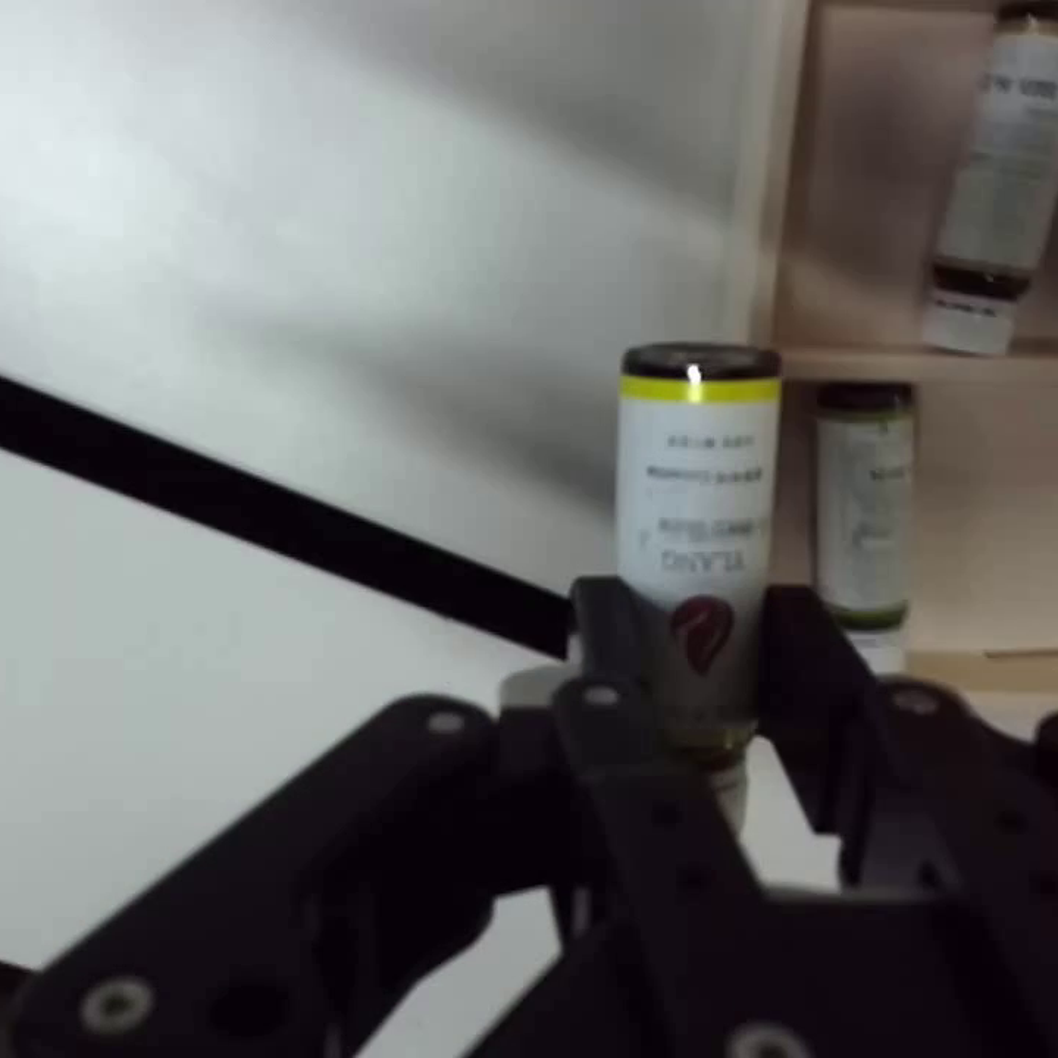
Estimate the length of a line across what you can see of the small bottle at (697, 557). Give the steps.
Actual span ≈ 2.3 cm
Edges: (618, 553), (769, 562)
Span in the image = √((769 - 618)² + (562 - 553)²) = 151 px
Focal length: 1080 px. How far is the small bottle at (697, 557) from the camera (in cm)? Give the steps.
Depth = focal length · actual span / span in the image = 1080 · 2.3 / 151 = 16.5 cm
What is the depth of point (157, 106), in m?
0.260
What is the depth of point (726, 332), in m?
0.279
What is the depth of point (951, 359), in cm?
27.3
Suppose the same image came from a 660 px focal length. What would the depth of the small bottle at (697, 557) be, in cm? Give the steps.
Depth = focal length · actual span / span in the image = 660 · 2.3 / 151 = 10.1 cm
